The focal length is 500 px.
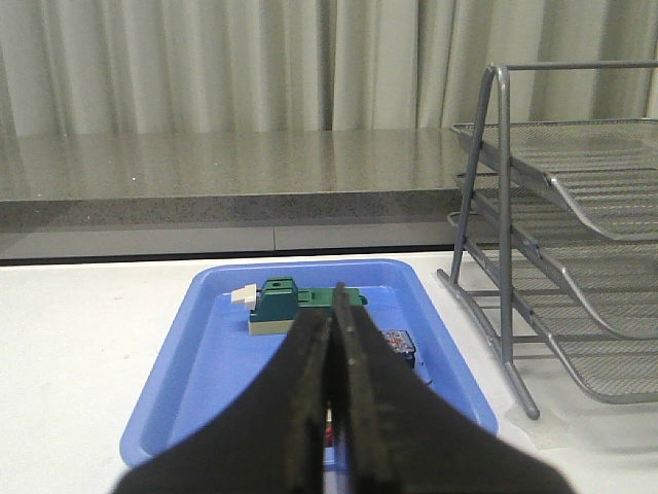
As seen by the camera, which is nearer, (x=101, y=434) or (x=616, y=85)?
(x=101, y=434)

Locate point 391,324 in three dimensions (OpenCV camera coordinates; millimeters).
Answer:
(66, 108, 540)

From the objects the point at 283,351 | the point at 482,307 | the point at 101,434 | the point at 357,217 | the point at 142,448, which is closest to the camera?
the point at 283,351

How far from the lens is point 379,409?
72mm

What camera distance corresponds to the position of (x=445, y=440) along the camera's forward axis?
0.215 feet

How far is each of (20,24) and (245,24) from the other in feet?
1.629

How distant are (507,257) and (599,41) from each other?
1001 mm

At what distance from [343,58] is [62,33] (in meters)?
0.631

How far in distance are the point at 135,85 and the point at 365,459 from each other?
1.258 meters

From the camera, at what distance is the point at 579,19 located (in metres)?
1.183

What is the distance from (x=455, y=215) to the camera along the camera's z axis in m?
0.665

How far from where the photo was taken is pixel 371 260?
0.633 metres

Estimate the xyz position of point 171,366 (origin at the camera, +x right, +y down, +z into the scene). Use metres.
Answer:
(-0.136, 0.122, 0.435)

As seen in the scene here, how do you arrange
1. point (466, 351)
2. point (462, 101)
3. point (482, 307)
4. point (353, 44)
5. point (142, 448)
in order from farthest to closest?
point (462, 101), point (353, 44), point (482, 307), point (466, 351), point (142, 448)

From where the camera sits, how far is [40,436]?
39.6cm

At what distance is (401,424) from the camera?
6.9cm

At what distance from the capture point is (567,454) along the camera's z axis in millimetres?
371

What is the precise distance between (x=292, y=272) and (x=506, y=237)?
0.908 feet

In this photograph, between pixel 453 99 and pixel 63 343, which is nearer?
pixel 63 343

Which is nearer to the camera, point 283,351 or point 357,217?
point 283,351

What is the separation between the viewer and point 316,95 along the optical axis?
1181 millimetres

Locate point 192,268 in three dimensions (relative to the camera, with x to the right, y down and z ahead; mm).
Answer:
(-190, 61, 698)

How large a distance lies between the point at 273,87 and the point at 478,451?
1.184m
